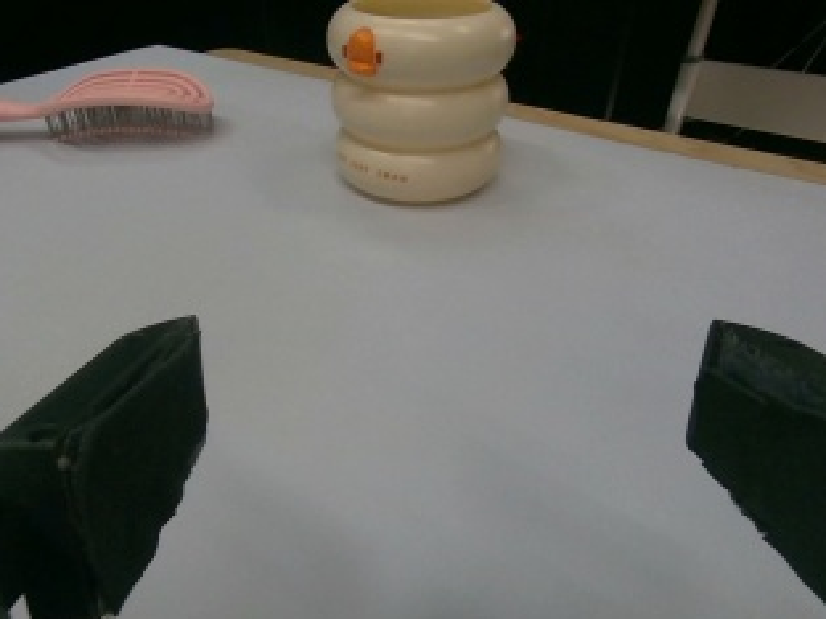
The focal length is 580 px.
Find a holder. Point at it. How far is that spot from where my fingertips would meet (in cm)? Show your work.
Where the fingertips would meet: pixel (433, 350), depth ≈ 11.2 cm
Holder: pixel (422, 99), depth ≈ 29.6 cm
Forward = object depth − fingertip depth = 29.6 − 11.2 = 18.4 cm
Right of the fingertips ≈ 0.9 cm
Down from the fingertips ≈ -11.9 cm
Distance = √(forward² + right² + down²) = √(18.4² + 0.9² + (-11.9)²) = 21.9 cm
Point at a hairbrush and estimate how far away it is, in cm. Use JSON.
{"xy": [51, 104], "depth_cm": 39.9}
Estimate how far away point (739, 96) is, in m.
1.484
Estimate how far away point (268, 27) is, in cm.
145.9
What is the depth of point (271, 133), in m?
0.434
